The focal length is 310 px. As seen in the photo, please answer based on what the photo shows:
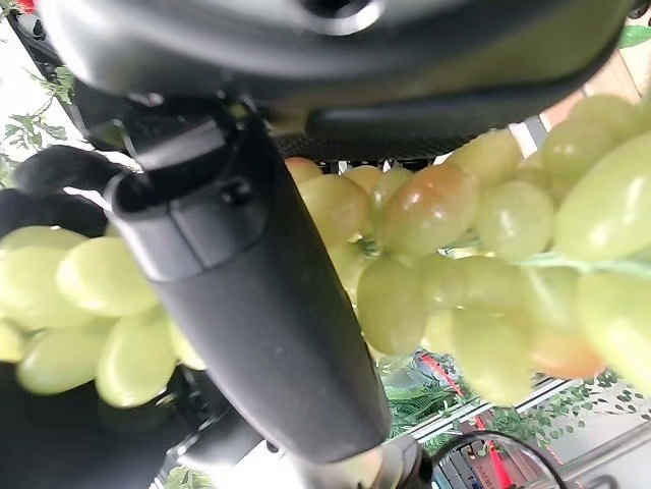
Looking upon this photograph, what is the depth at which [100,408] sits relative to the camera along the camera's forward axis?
110mm

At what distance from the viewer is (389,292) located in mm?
86

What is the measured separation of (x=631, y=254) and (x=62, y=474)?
0.17 metres

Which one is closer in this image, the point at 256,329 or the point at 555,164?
the point at 256,329

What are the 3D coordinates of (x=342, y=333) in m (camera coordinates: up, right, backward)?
(-0.019, 0.004, -0.072)

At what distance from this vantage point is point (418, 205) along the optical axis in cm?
8.5

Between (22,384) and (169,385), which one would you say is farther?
(169,385)

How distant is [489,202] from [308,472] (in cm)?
14.9

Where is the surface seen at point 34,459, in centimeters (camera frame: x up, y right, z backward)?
(-6.2, -8.8, -9.1)

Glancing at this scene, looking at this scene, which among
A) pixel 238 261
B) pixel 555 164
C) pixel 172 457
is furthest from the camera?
pixel 172 457

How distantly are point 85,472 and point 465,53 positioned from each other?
0.15 m

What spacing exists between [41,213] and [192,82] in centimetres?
8.8

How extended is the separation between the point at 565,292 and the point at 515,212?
2.5 centimetres

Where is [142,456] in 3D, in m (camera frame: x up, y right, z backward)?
(-0.076, -0.069, -0.116)

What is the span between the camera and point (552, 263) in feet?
0.28

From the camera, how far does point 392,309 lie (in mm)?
86

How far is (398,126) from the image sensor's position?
0.06 meters

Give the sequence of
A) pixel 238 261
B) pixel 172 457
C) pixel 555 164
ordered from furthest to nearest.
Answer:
1. pixel 172 457
2. pixel 555 164
3. pixel 238 261

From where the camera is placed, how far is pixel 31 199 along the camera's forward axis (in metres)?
0.10

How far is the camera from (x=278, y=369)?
0.07m

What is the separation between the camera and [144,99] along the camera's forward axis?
0.173ft

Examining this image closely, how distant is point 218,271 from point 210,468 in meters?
0.12

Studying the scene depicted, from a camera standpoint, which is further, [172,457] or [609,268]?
[172,457]
